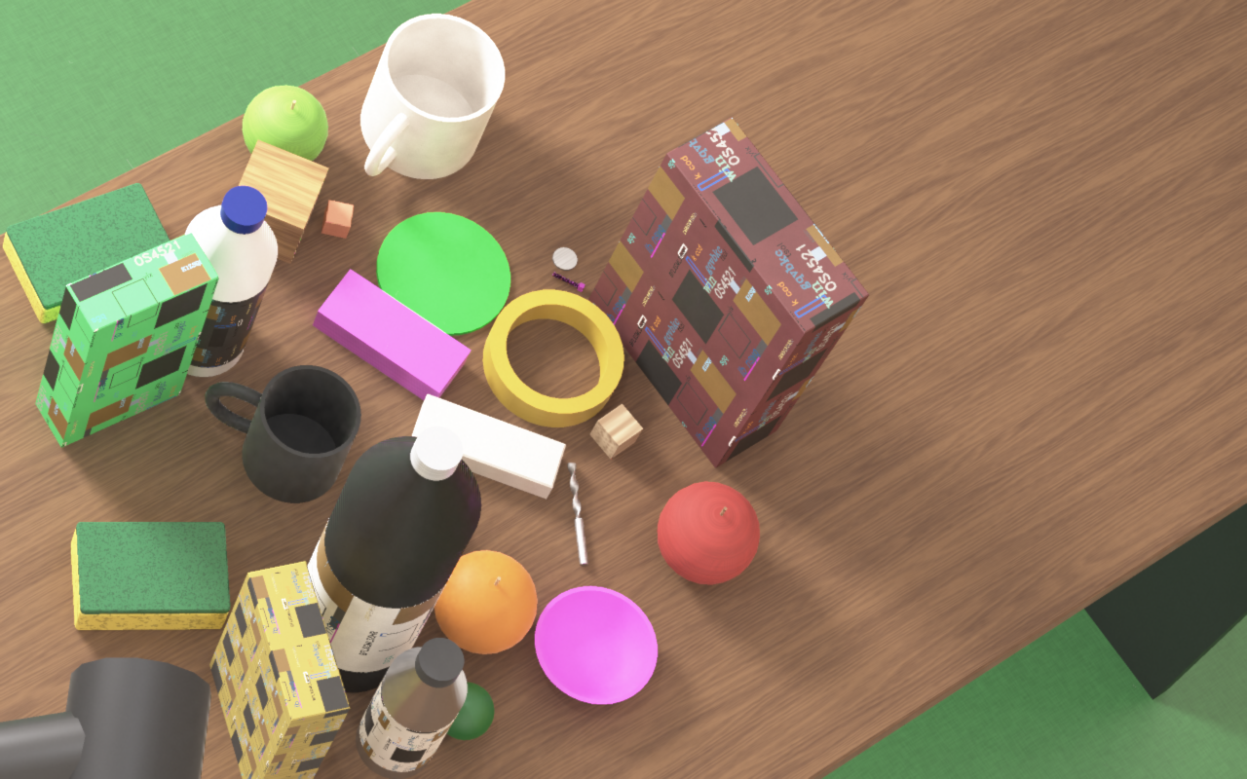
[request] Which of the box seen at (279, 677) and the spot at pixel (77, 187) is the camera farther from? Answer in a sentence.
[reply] Between the box seen at (279, 677) and the spot at pixel (77, 187), the object deeper in the scene is the spot at pixel (77, 187).
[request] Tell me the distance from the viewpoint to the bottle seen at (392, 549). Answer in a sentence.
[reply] Seen from the camera, the bottle seen at (392, 549) lies at a depth of 2.32 m.
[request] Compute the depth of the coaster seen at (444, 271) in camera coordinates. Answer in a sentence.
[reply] From the viewpoint of this photo, the coaster seen at (444, 271) is 2.69 m away.
